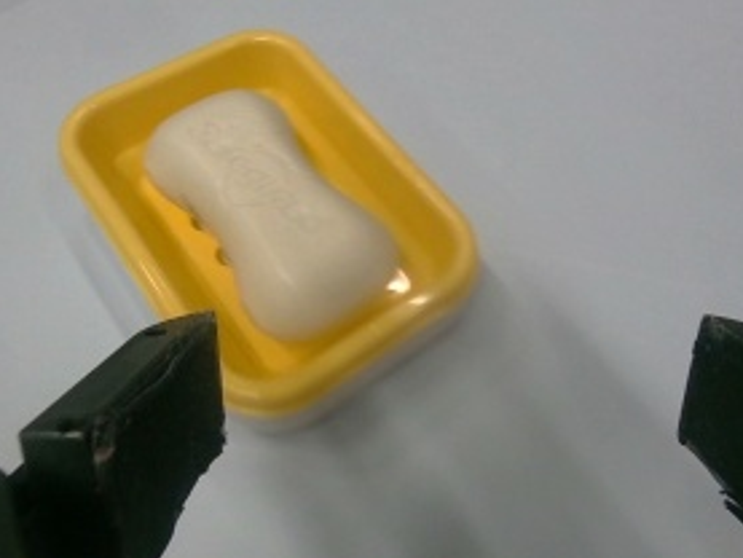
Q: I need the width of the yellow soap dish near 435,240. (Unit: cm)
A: 9.3 cm
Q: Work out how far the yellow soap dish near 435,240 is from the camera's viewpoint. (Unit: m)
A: 0.190 m
